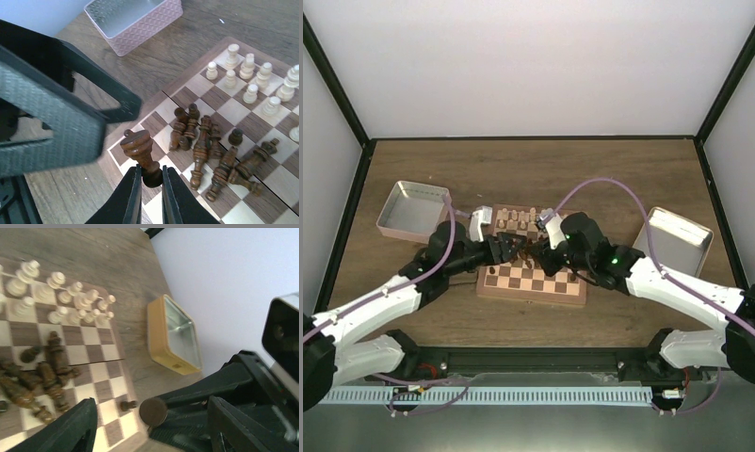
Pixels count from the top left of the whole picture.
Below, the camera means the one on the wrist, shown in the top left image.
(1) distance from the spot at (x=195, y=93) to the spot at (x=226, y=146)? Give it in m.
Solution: Estimated: 0.086m.
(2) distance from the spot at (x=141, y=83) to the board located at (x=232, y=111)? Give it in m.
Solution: Estimated: 0.167m.
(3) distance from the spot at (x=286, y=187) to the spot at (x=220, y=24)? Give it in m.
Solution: Estimated: 0.292m.
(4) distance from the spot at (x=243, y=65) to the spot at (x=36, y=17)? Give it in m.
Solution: Estimated: 0.577m.
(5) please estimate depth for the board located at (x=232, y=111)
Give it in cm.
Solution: The camera is 23.6cm from the board located at (x=232, y=111).
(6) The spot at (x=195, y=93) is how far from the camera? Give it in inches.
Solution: 10.4in, roughly.
